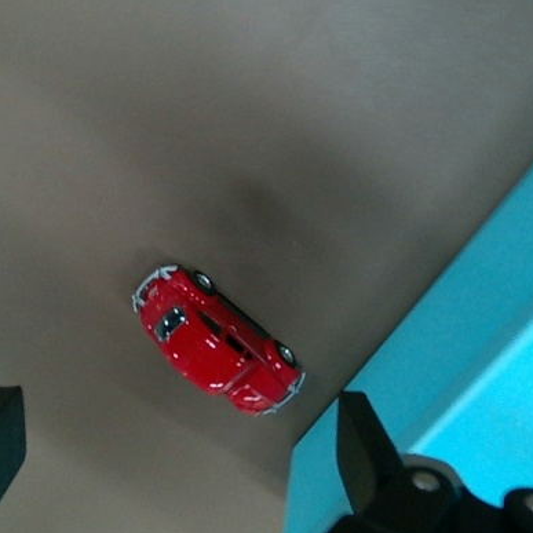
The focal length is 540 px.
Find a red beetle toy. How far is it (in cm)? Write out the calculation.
Location: (218, 339)
Edges: (144, 281), (282, 404)
Size in pixels = √((282 - 144)² + (404 - 281)²) = 185 px
True size ≈ 11.1 cm
Distance = focal length · true size / size in pixels = 540 · 11.1 / 185 = 32.4 cm
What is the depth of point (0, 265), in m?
0.336
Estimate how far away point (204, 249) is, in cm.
32.0
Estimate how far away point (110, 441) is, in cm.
36.8
